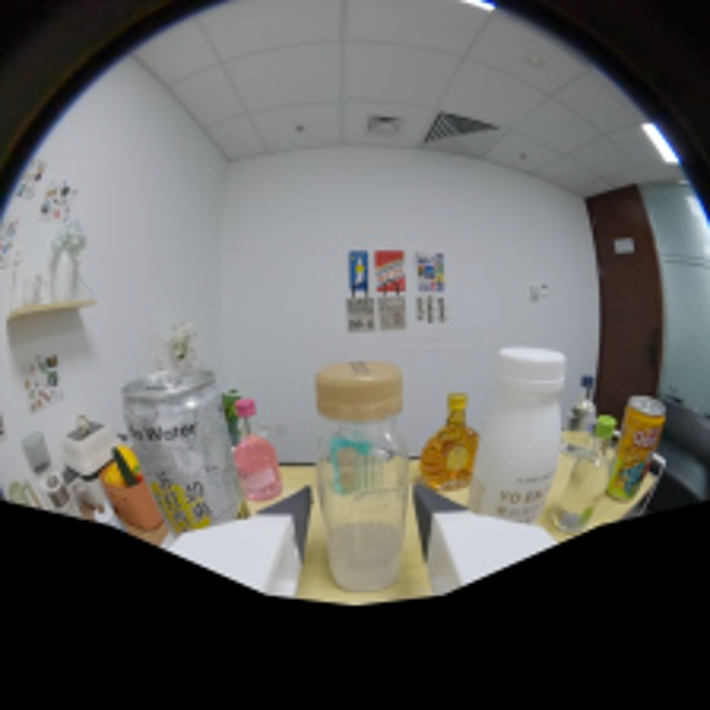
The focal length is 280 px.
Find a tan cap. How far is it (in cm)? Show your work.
Position in the image: (343, 391)
Endpoints: (318, 391), (400, 391)
Size in the image = 400 − 318 = 82 px
Real size ≈ 3.4 cm
Distance = focal length × real size / size in the image = 280 × 3.4 / 82 = 11.6 cm
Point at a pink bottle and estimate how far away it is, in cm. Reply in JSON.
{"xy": [258, 464], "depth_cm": 22.3}
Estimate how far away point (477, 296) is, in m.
1.929
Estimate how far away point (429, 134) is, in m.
1.492
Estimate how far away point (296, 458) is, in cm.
207.3
